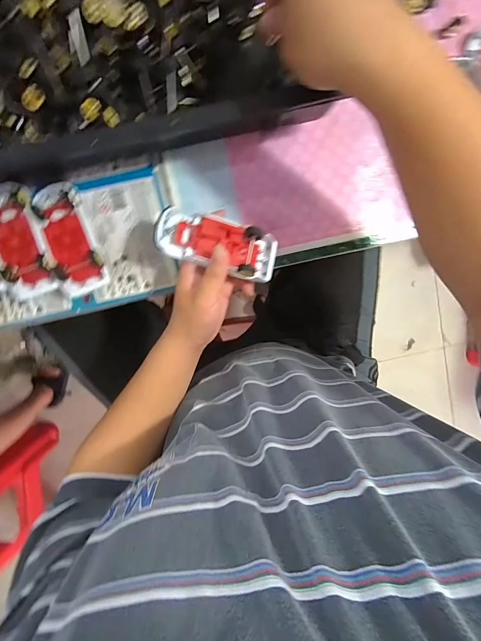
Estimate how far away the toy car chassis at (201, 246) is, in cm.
32.9
